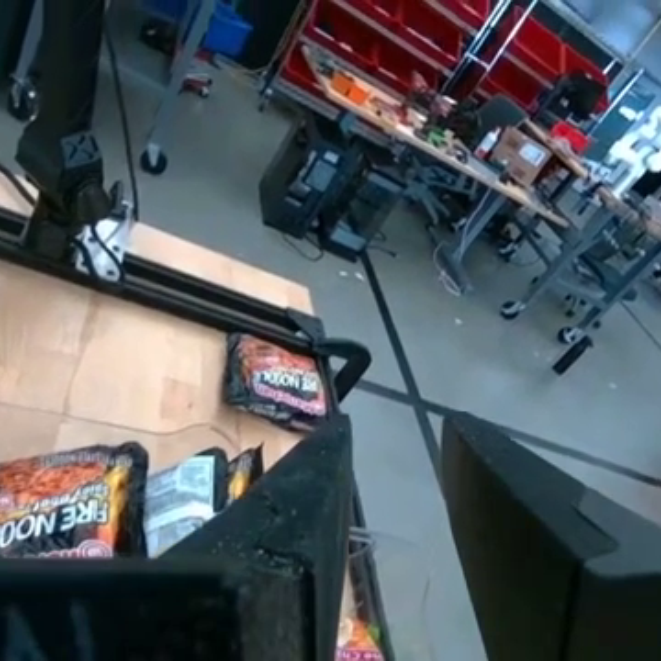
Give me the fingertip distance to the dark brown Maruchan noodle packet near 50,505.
Right now, the dark brown Maruchan noodle packet near 50,505 is 15.7 in from the gripper tips.
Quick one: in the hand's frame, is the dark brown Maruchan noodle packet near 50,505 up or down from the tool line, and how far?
For the arm to point straight at the dark brown Maruchan noodle packet near 50,505, its up/down shift in the gripper frame is 8.3 in down.
